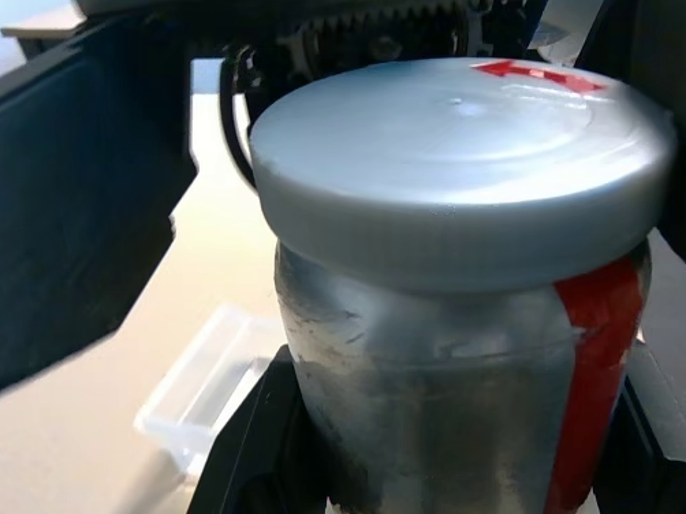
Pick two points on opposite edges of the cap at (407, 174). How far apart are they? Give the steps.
Real size ~ 5.2 cm
Edges: (256, 174), (667, 174)
Size in pixels = 667 - 256 = 411 px
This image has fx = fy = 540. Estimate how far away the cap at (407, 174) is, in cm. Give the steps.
Depth = focal length * real size / size in pixels = 540 * 5.2 / 411 = 6.8 cm
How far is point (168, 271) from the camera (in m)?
0.411
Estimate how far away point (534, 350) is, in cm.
7.2
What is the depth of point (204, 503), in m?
0.082
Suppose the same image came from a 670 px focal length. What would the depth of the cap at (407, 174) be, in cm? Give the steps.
Depth = focal length * real size / size in pixels = 670 * 5.2 / 411 = 8.5 cm
